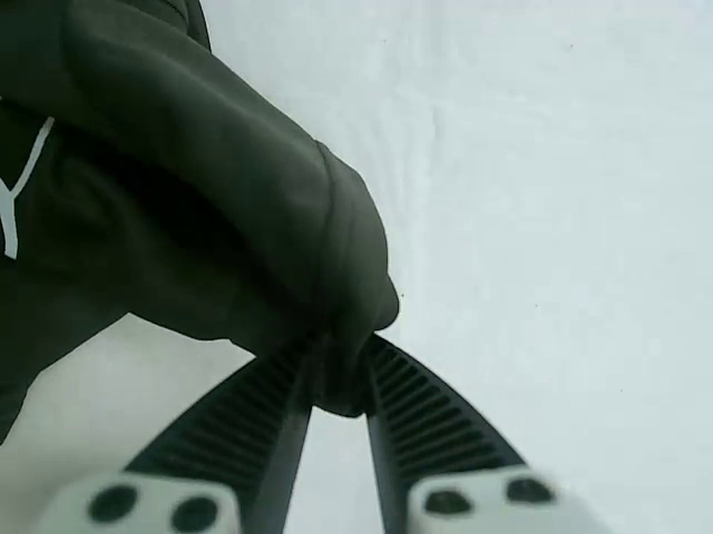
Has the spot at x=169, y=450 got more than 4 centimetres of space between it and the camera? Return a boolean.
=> true
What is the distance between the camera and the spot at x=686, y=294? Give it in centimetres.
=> 21.8 centimetres
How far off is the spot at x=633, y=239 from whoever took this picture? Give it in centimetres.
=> 21.1 centimetres
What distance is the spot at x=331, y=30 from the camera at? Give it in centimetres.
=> 18.7 centimetres
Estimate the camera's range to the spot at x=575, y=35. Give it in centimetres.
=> 19.1 centimetres
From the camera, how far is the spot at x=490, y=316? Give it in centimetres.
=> 21.6 centimetres
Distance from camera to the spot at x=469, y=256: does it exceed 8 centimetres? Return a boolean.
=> true
